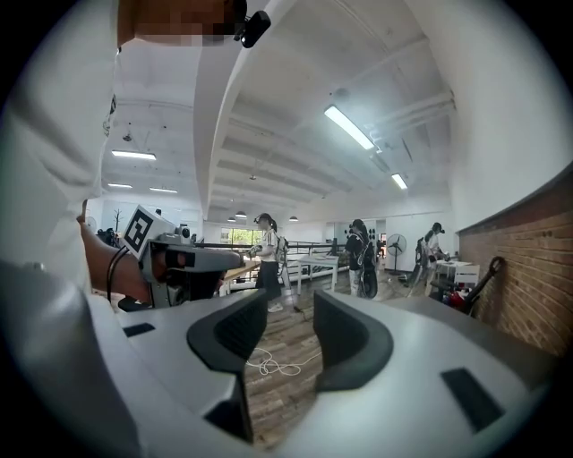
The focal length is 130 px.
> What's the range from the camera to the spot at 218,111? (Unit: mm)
It's about 797 millimetres away.
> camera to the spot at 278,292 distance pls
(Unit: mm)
It's about 2044 millimetres away.
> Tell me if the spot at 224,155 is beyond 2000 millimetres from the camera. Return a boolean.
True
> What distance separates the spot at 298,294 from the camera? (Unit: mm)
2734 millimetres from the camera.
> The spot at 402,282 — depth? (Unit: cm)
308.3 centimetres or so.
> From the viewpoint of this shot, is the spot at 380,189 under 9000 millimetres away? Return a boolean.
True
